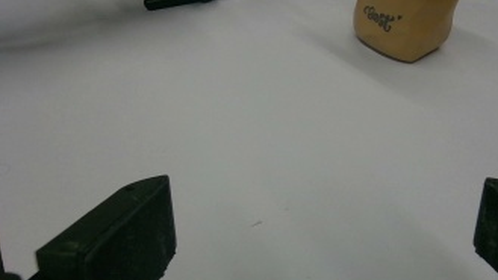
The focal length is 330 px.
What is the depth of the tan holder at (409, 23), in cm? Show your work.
Actual size ≈ 8.0 cm
Opposite edges: (354, 25), (451, 25)
Size in the image = 451 − 354 = 97 px
Depth = focal length × actual size / size in the image = 330 × 8.0 / 97 = 27.2 cm
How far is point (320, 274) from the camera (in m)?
0.163
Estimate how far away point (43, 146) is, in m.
0.226
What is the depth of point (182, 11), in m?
0.355
